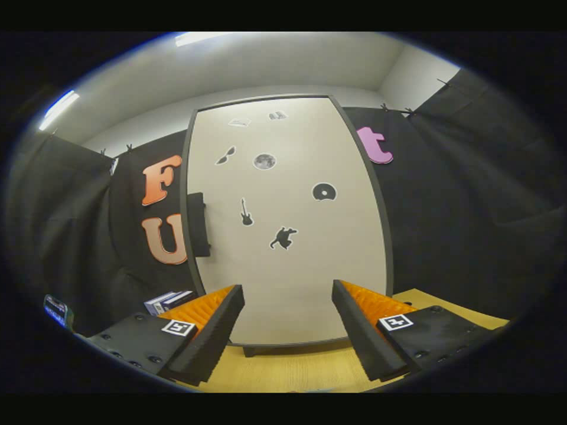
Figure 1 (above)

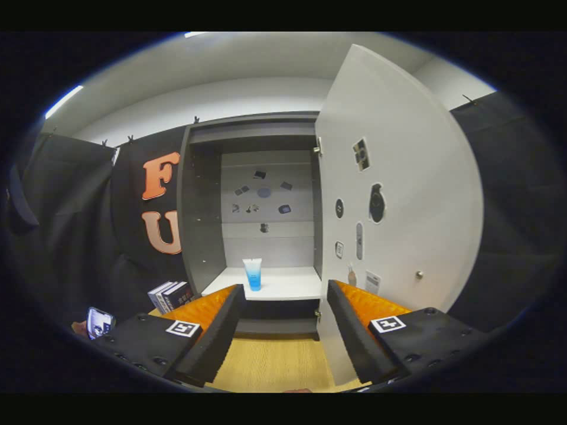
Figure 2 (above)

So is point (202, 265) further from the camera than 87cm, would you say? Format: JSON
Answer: {"estimate": false}
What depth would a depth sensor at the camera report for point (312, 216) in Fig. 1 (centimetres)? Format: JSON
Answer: {"estimate_cm": 36.9}
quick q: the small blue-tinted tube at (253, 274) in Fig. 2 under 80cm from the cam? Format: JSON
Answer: {"estimate": true}
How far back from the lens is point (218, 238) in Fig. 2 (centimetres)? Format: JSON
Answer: {"estimate_cm": 72.9}
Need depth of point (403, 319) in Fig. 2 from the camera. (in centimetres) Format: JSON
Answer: {"estimate_cm": 6.9}
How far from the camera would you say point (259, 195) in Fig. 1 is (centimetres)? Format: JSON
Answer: {"estimate_cm": 37.7}
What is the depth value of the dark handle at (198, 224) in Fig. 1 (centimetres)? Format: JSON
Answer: {"estimate_cm": 35.6}
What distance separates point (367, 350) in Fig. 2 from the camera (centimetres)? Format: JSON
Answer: {"estimate_cm": 5.7}
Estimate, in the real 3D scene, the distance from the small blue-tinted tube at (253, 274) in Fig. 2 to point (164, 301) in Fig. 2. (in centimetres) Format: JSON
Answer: {"estimate_cm": 38.2}
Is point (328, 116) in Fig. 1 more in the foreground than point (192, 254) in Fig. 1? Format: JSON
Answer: {"estimate": false}
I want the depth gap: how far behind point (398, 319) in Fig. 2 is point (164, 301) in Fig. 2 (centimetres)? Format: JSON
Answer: {"estimate_cm": 47.0}
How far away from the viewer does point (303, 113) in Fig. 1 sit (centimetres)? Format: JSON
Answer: {"estimate_cm": 41.6}
